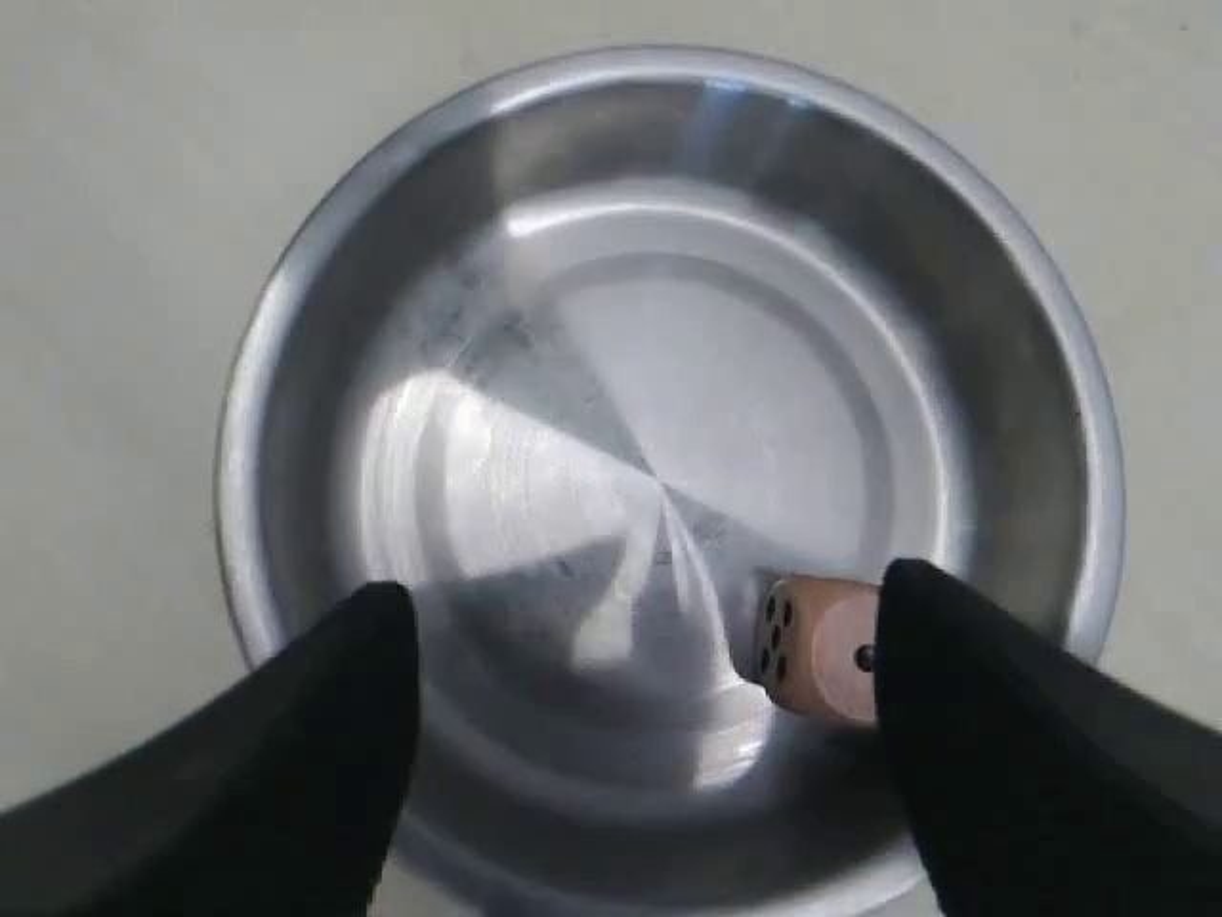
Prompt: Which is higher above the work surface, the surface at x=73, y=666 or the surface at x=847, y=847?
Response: The surface at x=847, y=847

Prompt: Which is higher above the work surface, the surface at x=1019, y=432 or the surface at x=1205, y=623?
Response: The surface at x=1019, y=432

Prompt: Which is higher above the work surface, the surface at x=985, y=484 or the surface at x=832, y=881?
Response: The surface at x=832, y=881

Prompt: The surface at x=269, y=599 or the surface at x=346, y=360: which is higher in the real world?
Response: The surface at x=269, y=599

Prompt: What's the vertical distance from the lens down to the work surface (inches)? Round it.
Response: 9 inches

